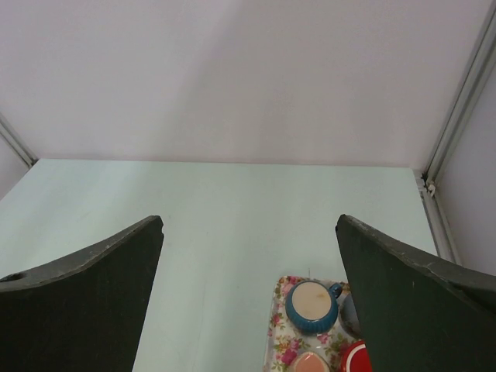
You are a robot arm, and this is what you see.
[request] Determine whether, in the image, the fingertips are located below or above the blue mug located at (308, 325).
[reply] In the image, the fingertips are above the blue mug located at (308, 325).
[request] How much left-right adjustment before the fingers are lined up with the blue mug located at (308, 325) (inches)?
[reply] I'd say 3.5 inches right.
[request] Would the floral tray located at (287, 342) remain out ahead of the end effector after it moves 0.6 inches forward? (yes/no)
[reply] Yes.
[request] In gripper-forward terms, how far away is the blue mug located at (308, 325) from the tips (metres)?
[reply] Something like 0.046 metres.
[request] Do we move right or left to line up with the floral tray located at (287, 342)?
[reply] Right, judging by the image.
